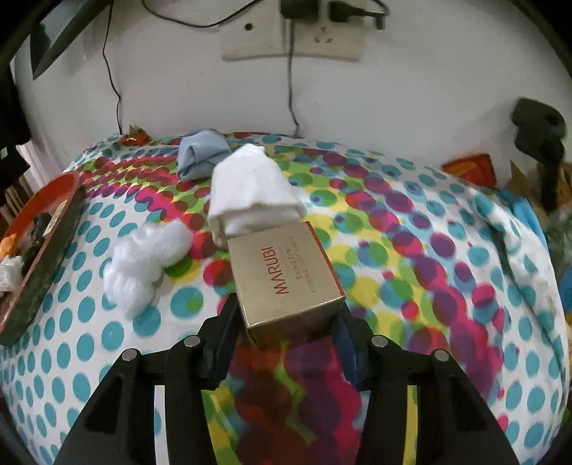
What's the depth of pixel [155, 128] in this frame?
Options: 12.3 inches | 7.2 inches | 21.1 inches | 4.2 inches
12.3 inches

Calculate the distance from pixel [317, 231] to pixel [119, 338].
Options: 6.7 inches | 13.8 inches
6.7 inches

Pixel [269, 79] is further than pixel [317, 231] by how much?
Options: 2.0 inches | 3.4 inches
2.0 inches

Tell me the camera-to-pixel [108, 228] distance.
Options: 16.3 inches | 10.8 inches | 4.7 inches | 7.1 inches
7.1 inches

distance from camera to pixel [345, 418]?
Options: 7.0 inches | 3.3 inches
3.3 inches

